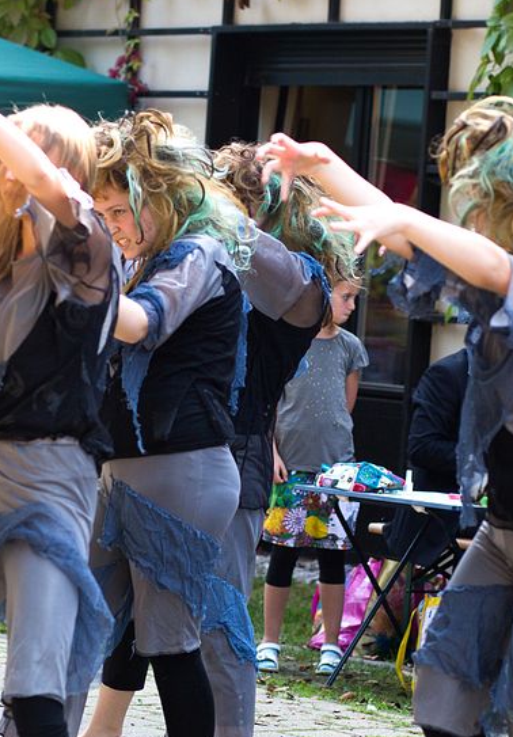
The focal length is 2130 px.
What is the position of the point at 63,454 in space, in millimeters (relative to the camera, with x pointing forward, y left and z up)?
(4511, 411, -182)

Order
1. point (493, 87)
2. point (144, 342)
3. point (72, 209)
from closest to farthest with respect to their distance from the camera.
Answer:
point (72, 209)
point (144, 342)
point (493, 87)

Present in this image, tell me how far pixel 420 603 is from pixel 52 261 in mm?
4550

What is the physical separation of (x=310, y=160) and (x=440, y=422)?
152 inches

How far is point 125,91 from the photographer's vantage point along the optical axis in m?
12.2

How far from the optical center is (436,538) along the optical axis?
8202 mm

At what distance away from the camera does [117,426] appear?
5.43 metres

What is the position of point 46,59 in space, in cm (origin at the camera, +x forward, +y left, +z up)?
(1185, 117, 172)

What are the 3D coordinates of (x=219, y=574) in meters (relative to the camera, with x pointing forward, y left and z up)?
(6.01, 0.11, -0.58)

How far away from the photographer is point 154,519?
17.7ft

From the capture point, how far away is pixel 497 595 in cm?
458

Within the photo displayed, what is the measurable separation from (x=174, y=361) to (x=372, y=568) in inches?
169

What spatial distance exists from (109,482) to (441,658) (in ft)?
4.25

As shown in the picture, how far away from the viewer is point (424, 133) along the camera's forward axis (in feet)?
36.7

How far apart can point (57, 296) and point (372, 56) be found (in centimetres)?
739

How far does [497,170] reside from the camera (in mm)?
4434

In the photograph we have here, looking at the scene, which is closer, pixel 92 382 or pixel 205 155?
pixel 92 382

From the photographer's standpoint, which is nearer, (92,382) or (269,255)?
(92,382)

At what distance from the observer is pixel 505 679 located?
4459 mm

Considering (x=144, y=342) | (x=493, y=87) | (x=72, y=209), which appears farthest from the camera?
(x=493, y=87)

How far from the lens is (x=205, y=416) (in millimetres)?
5401

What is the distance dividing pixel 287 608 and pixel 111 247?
5918 millimetres

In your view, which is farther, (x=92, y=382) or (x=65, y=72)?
(x=65, y=72)
